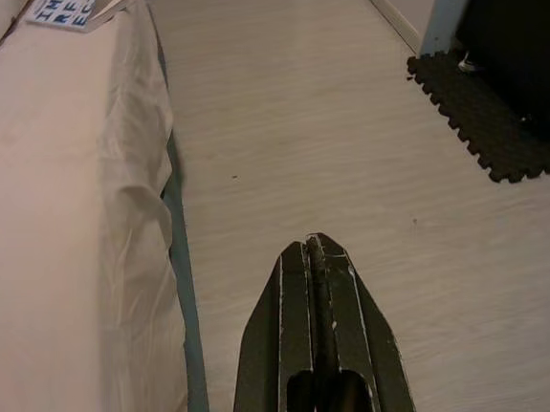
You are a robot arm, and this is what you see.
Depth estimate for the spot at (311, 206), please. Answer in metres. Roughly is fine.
1.04
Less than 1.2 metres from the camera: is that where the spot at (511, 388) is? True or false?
true
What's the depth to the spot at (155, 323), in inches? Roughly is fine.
20
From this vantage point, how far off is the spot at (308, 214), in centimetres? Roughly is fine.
102
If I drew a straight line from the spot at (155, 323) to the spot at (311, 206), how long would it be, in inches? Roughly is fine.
24
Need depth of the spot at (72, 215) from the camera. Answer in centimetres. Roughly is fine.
47
